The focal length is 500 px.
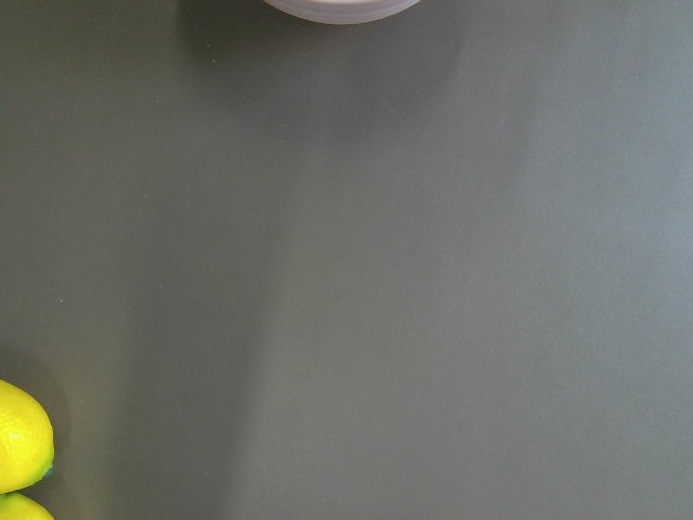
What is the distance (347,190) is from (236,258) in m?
0.094

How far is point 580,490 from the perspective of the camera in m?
0.370

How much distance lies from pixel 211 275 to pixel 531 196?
239 mm

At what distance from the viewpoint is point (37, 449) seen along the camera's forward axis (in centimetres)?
32.5

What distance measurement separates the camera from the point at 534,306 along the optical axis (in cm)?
36.8

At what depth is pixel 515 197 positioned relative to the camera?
0.366 m

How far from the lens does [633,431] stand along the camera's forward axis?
371 mm

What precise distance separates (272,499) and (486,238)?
9.68 inches

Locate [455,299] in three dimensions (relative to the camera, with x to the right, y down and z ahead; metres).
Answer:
(0.078, 0.030, 0.366)

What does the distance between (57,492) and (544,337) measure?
370mm

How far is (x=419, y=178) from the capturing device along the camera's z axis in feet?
1.193

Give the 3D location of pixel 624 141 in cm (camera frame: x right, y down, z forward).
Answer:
(20.4, -8.6, 36.8)

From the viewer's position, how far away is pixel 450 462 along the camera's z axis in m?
0.367

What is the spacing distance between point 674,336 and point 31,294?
1.538 ft

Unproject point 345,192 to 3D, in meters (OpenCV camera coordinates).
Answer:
(-0.001, -0.048, 0.362)

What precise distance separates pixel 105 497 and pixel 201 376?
112mm

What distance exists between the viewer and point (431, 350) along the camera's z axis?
36.6cm

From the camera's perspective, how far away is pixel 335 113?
1.185 feet
